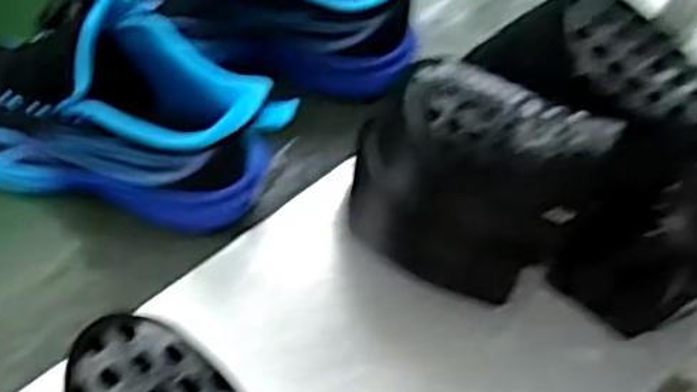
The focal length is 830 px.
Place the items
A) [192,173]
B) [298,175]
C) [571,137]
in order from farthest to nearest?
[298,175]
[192,173]
[571,137]

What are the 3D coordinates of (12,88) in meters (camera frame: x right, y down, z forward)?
(-0.225, -0.072, 0.527)

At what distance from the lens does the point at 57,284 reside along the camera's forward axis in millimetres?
534

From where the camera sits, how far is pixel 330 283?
0.568m

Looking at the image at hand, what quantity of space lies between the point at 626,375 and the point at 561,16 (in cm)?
22.8

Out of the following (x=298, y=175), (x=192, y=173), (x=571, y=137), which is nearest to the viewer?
(x=571, y=137)

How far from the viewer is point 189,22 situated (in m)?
0.604

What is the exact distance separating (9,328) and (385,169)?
265 millimetres

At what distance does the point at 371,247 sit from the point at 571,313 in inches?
5.30

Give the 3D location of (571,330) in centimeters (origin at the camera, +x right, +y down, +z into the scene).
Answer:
(14.0, 8.7, 57.4)

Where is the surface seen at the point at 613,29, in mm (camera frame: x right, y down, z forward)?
(143, -92, 498)

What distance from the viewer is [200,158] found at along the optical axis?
0.517m

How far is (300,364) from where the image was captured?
54.2 centimetres

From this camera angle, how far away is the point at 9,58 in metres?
0.537

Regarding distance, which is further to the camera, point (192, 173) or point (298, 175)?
point (298, 175)

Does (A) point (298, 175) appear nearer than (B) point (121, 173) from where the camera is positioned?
No

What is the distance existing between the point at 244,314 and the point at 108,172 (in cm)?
13.0

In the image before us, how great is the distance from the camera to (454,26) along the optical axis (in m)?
0.694

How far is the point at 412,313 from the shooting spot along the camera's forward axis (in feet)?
1.856

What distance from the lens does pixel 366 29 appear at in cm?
60.5

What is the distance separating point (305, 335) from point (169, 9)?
25.7 cm

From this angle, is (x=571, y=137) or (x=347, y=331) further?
(x=347, y=331)

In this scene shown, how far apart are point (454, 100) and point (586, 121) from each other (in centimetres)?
6.9
